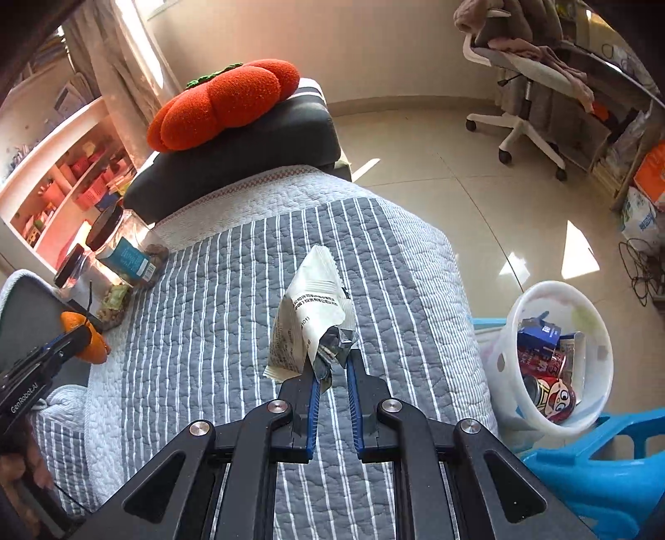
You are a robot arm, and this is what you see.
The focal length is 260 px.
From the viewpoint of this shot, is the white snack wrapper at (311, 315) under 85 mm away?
No
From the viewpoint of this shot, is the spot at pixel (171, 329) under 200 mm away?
No
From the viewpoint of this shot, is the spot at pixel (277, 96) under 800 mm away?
Yes
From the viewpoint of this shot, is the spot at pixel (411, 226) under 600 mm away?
Yes
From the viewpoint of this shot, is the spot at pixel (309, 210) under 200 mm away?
No
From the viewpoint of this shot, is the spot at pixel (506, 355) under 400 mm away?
Yes
